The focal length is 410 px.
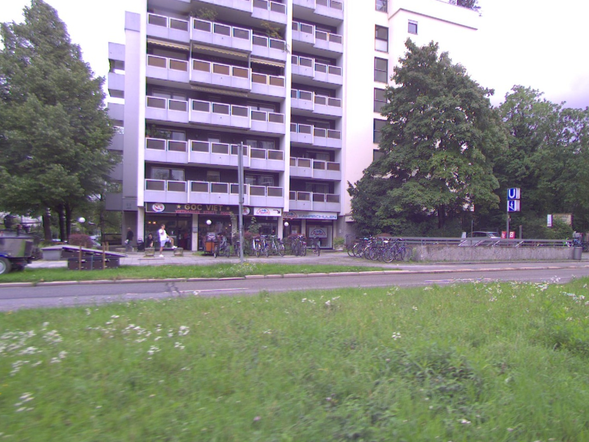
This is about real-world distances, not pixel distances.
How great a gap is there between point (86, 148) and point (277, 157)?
1317cm

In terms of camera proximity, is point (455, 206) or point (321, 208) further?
point (321, 208)

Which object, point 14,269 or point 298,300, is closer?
point 298,300

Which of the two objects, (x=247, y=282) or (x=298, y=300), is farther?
(x=247, y=282)

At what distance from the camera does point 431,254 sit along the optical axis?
20006mm

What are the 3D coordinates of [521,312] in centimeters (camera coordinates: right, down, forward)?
(348, 134, 597)

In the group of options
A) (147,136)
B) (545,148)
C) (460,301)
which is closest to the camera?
(460,301)

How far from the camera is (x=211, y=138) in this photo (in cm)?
3274

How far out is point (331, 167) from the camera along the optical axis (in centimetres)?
3718

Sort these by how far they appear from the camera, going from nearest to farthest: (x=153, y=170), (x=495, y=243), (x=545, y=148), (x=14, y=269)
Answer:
(x=14, y=269) → (x=495, y=243) → (x=153, y=170) → (x=545, y=148)

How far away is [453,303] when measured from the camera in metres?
6.55

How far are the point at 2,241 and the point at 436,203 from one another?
88.6 ft

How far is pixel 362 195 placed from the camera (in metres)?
31.2

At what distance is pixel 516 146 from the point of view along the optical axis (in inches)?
1642

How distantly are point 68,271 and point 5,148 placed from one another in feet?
62.4

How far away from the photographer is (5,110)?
1059 inches

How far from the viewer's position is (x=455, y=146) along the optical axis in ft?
107

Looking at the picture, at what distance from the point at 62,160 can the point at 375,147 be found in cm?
2556

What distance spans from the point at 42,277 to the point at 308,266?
27.8ft

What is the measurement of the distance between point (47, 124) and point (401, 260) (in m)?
22.6

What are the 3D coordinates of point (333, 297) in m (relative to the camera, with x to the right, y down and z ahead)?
(0.73, 1.34, 7.39)

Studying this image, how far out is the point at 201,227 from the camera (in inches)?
1412

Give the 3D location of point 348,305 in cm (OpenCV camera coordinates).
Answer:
(86, 127, 635)
